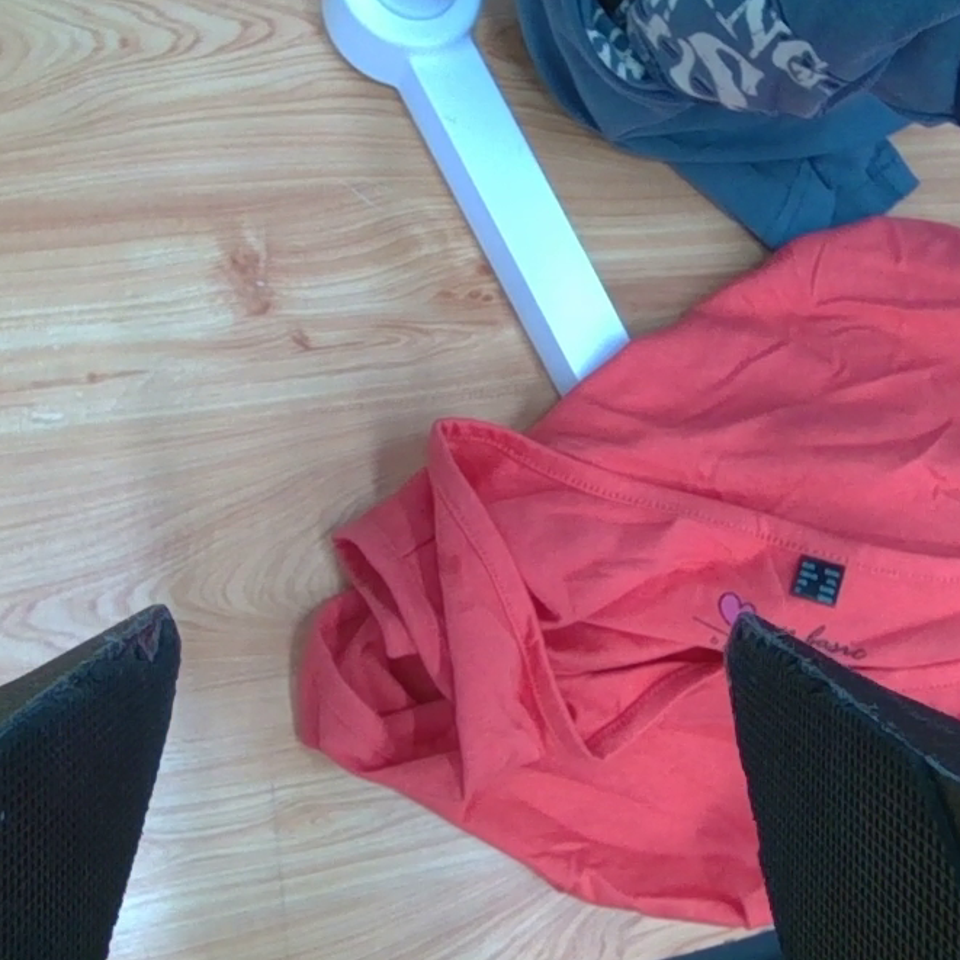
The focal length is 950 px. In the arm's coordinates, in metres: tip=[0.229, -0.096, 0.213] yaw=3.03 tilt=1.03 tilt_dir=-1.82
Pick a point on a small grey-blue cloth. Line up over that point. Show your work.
Small grey-blue cloth: at (754, 80)
Spot straight below the gripper: (330, 636)
Offset right in the picture ≈ 0.094 m
Offset up in the picture ≈ 0.145 m
Picture right, in the arm's axes = (cos(yaw), sin(yaw)) = (cos(3.03), sin(3.03)) = (-0.994, 0.111)
Picture up, in the arm's axes = (-sin(yaw), cos(yaw)) = (-0.111, -0.994)
Move = offset right * picture right + offset up * picture up = 0.094 * (-0.994, 0.111) + 0.145 * (-0.111, -0.994) = (-0.110, -0.134) m
Target = tip + move = (0.229, -0.096) + (-0.110, -0.134) = (0.119, -0.230) m
Length of the move = sqrt((-0.110)^2 + (-0.134)^2) = 0.173 m
Lined up before moving (within 0.02 m)? 0.173 >= 0.02, so no
